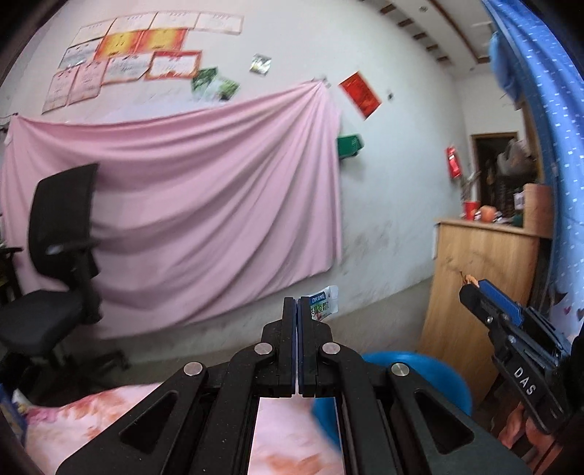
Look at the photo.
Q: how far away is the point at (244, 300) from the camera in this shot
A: 101.8 cm
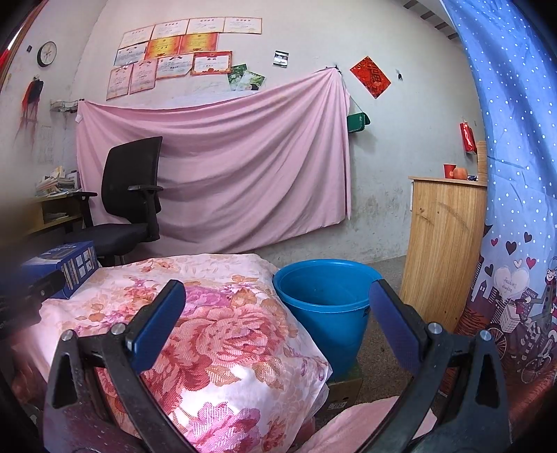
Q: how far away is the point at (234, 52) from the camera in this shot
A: 112.2 cm
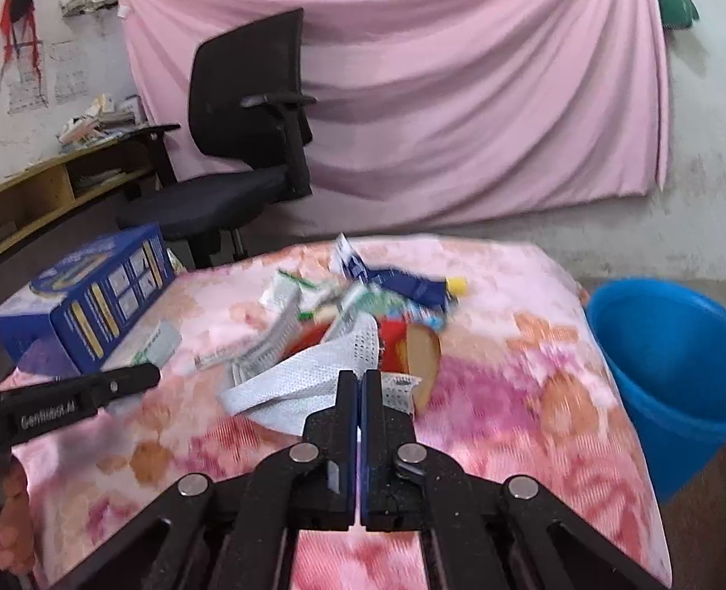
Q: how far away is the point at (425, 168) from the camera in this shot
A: 104.0 cm
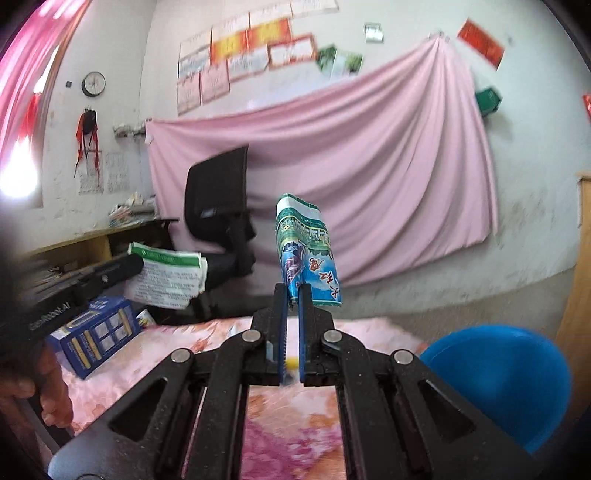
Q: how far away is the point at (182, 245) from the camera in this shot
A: 117.7 cm
